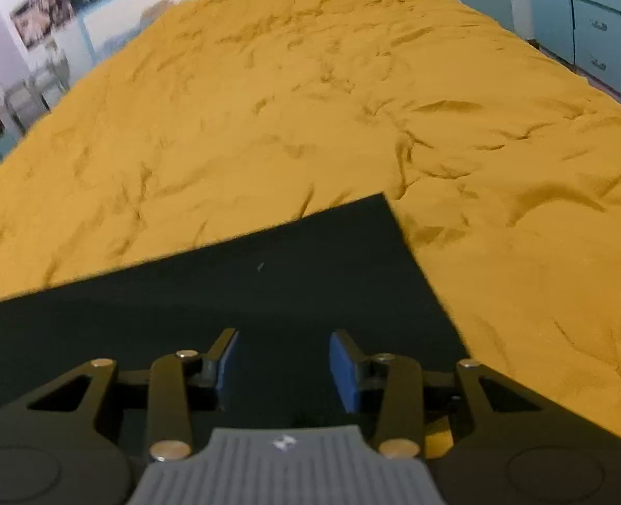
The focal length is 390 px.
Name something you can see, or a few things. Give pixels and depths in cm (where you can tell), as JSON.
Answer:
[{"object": "bedspread", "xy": [343, 103], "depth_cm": 50.0}, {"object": "pants", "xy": [238, 290]}, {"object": "blue wardrobe", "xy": [612, 0]}]

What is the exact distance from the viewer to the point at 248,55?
0.906 meters

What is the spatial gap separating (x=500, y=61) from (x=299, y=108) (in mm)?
340

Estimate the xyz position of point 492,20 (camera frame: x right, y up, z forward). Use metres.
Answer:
(0.449, 0.550, 0.738)

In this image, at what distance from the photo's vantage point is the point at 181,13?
1292 millimetres

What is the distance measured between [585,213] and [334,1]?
115.7 cm

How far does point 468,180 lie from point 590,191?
110 mm

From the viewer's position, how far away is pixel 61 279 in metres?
0.416

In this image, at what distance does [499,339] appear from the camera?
0.632 ft

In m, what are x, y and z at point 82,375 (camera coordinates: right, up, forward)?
(-0.054, -0.030, 0.078)

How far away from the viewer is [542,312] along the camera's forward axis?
19.7cm

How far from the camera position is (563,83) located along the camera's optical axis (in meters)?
0.402

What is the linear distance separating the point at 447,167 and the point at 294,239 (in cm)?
15.9

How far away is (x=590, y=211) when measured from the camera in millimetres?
242

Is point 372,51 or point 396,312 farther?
point 372,51

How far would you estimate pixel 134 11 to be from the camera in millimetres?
1575

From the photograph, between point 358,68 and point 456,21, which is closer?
point 358,68

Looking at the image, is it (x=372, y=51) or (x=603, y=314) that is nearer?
(x=603, y=314)
